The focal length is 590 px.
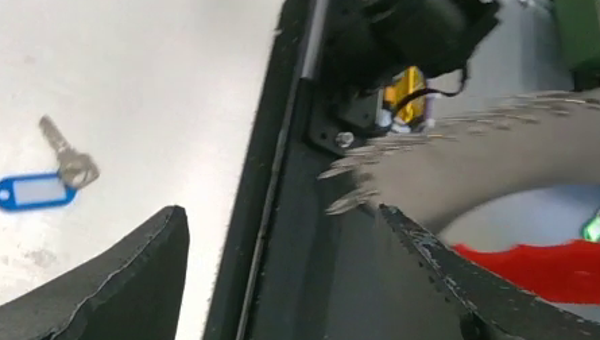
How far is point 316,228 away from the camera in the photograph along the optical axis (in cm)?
47.6

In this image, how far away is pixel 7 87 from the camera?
369 mm

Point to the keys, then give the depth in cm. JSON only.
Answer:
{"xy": [45, 184], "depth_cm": 36.4}

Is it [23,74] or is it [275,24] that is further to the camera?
[275,24]

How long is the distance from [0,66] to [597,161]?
345mm

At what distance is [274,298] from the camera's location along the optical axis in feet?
1.428

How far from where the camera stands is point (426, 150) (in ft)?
0.797

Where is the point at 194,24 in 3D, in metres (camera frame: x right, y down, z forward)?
(-0.085, -0.117, 0.464)

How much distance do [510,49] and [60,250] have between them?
0.574 m

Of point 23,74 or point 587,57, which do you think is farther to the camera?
point 587,57

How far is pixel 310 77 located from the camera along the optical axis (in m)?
0.522

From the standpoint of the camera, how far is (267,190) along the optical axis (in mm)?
466

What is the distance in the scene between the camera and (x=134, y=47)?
427 millimetres

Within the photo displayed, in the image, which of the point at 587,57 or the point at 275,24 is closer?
the point at 275,24

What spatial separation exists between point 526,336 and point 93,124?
367mm

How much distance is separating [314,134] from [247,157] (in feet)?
0.220

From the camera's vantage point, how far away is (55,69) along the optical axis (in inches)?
15.33

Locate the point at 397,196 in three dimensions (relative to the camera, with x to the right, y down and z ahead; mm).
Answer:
(42, 11, 258)
